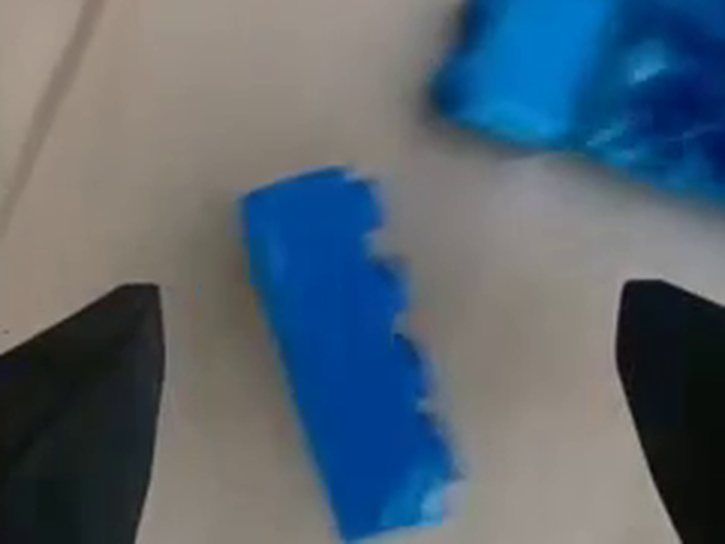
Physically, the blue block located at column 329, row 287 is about 66 millimeters in length.
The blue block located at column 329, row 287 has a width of 22 millimeters.
